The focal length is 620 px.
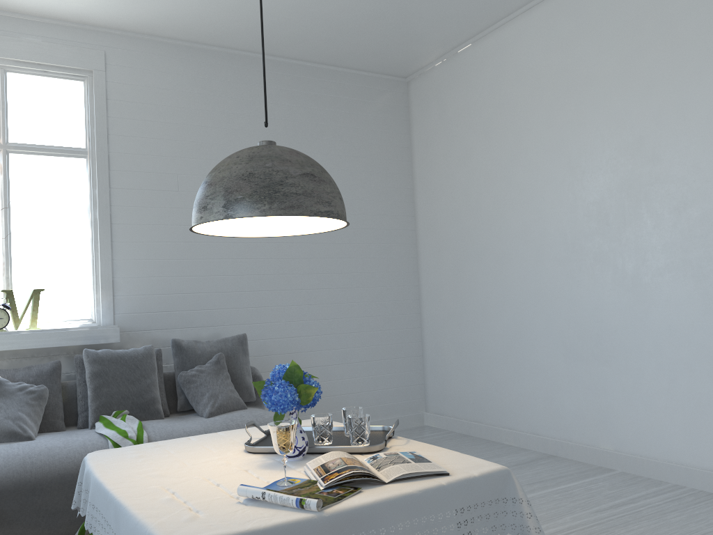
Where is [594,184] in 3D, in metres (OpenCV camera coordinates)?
(1.77, -0.70, 4.58)

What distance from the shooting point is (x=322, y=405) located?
590cm

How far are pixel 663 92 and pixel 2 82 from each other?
483 centimetres

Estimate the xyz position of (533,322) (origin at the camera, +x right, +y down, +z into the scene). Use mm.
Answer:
(1475, 362, 5139)

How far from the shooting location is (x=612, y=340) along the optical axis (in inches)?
176

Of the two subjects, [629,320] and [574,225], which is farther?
[574,225]

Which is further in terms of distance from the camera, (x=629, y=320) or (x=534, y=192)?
(x=534, y=192)

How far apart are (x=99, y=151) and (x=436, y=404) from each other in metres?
3.94

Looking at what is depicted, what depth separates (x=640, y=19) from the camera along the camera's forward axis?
4.22 metres

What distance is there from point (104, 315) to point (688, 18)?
15.4 ft

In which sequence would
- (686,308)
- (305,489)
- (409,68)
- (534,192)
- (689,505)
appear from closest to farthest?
(305,489) < (689,505) < (686,308) < (534,192) < (409,68)

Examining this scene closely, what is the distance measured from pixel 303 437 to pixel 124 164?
12.0 ft

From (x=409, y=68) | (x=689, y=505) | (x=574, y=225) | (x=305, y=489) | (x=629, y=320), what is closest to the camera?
(x=305, y=489)

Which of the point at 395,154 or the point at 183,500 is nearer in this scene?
the point at 183,500

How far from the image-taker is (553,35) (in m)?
4.88

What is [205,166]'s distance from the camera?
216 inches

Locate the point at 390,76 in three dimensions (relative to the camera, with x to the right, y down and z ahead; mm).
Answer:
(364, -2128, 6515)

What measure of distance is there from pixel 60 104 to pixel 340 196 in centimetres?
372

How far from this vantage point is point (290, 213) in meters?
2.08

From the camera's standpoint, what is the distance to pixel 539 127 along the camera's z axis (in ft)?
16.5

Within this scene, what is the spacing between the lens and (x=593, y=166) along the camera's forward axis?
4.59 m

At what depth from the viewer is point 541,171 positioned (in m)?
5.03

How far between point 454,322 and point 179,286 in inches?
103
